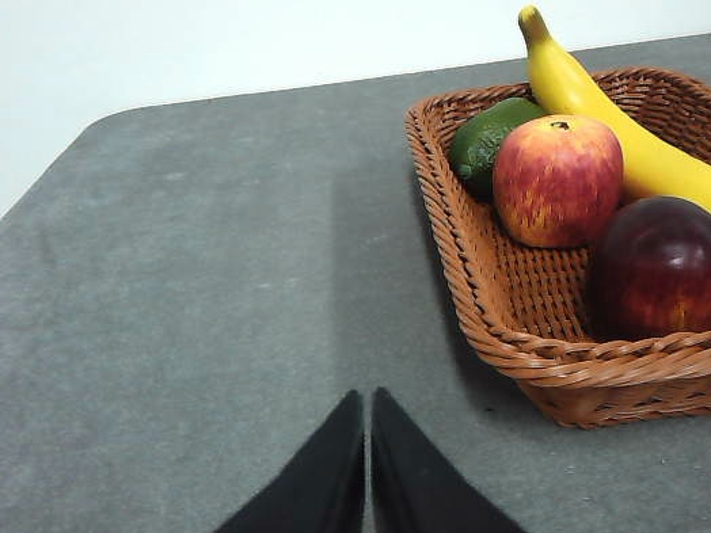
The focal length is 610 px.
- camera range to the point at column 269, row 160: 53.5 cm.
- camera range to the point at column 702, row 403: 24.1 cm.
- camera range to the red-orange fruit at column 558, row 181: 31.3 cm.
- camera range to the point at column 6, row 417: 30.6 cm.
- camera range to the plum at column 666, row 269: 24.3 cm.
